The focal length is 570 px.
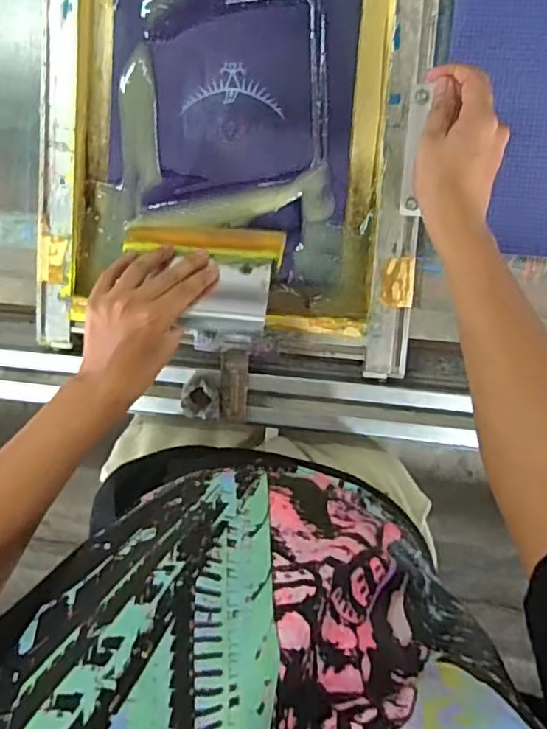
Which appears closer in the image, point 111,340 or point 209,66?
point 111,340

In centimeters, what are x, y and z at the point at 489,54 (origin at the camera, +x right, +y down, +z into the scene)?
(22.9, -33.3, 58.7)

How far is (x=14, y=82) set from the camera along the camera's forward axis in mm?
533

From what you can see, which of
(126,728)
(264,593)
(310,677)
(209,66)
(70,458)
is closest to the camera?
(126,728)

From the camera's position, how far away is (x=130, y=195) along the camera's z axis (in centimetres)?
56.2

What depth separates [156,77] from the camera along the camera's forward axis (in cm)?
52.7

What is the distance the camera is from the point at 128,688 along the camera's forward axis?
27.4 cm

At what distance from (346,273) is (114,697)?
0.415 metres

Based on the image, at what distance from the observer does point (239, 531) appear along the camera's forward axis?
392 millimetres

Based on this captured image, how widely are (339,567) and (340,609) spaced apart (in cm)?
2.1

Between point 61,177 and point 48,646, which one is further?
point 61,177

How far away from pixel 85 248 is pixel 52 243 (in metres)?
0.034

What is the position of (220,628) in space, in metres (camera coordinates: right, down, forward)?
(-0.029, 0.126, 0.311)

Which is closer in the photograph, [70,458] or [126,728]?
[126,728]

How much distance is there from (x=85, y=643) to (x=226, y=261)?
1.111ft

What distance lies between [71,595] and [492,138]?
1.420 ft

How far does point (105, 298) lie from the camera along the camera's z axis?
482 mm

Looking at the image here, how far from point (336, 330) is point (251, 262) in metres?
0.110

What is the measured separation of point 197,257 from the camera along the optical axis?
1.751ft

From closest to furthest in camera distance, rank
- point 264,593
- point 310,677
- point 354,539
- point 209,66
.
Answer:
point 310,677 → point 264,593 → point 354,539 → point 209,66

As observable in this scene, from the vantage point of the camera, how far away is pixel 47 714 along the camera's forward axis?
0.842ft

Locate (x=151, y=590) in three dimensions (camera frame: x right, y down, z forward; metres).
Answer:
(-0.068, 0.118, 0.331)

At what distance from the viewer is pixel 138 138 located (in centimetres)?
54.5
